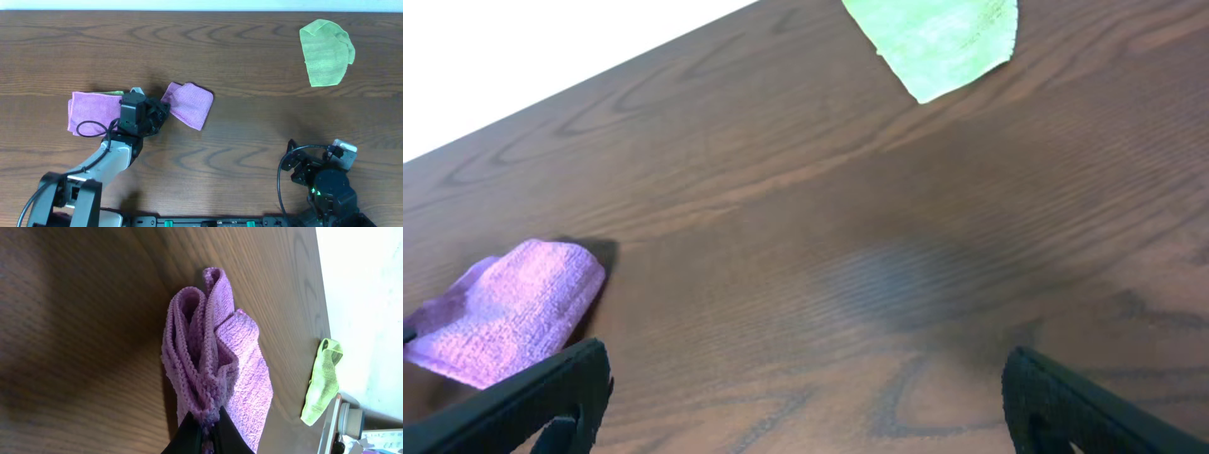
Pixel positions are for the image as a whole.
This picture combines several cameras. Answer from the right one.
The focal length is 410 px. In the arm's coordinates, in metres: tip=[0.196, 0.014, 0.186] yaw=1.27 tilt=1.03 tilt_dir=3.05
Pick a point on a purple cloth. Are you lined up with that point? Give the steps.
Purple cloth: pixel (511, 309)
Where the gripper would land if lowered straight down: (906, 444)
Error right in the image ≈ -0.328 m
Error up in the image ≈ 0.107 m
Image right, in the arm's axes = (cos(yaw), sin(yaw)) = (cos(1.27), sin(1.27)) = (0.296, 0.955)
Image up, in the arm's axes = (-sin(yaw), cos(yaw)) = (-0.955, 0.296)
Move = error right * image right + error up * image up = -0.328 * (0.296, 0.955) + 0.107 * (-0.955, 0.296) = (-0.199, -0.282) m
New position = tip + move = (0.196, 0.014) + (-0.199, -0.282) = (-0.003, -0.268) m
Length of the move = sqrt((-0.199)^2 + (-0.282)^2) = 0.345 m
Lined up (within 0.02 m)? 0.345 >= 0.02, so no
